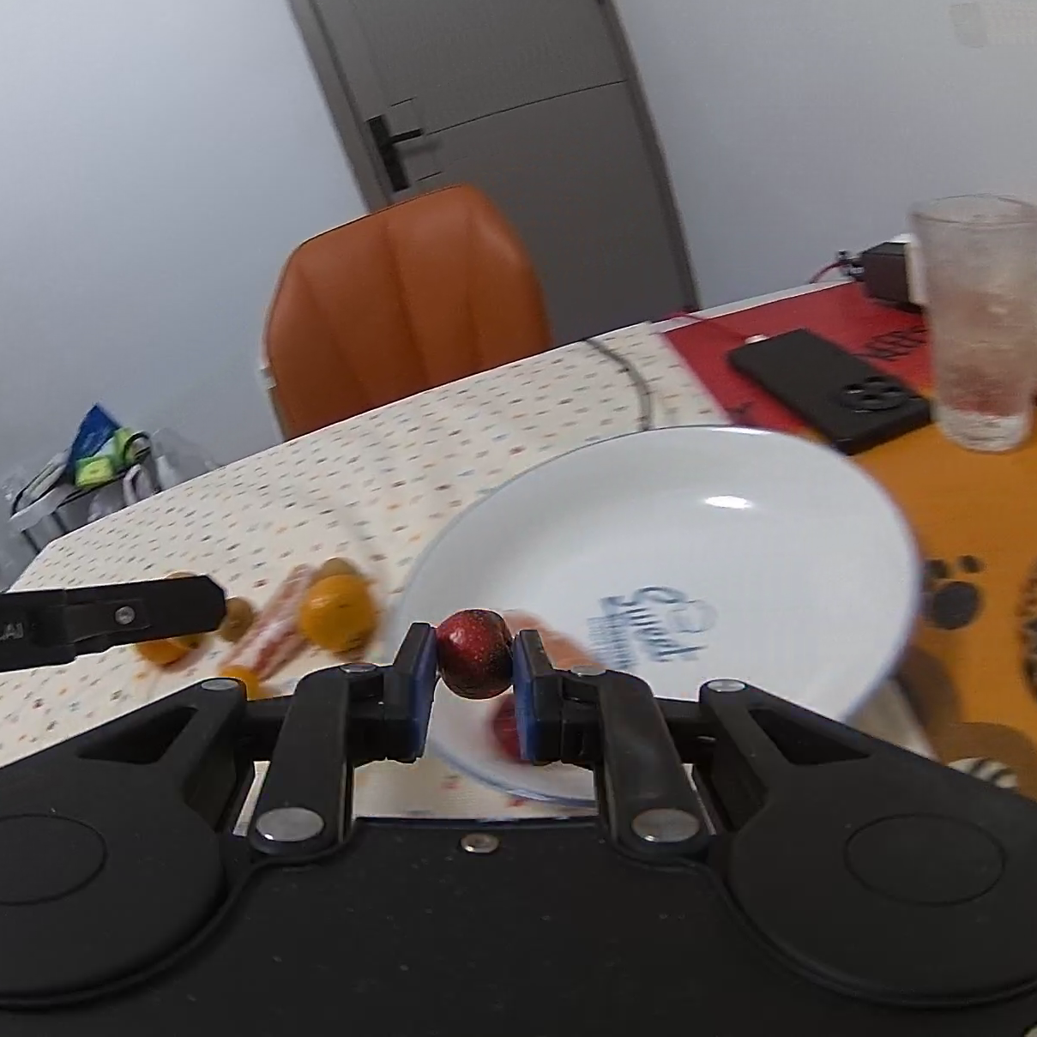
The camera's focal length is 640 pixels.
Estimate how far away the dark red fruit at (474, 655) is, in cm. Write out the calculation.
Physical span: about 1.9 cm
Edges: (470, 609), (478, 698)
Span in pixels = sqrt((478 - 470)^2 + (698 - 609)^2) = 89 px
Distance = focal length * physical span / span in pixels = 640 * 1.9 / 89 = 13.7 cm
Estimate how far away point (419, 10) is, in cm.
145.9
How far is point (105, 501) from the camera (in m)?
1.928
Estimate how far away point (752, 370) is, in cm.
41.0
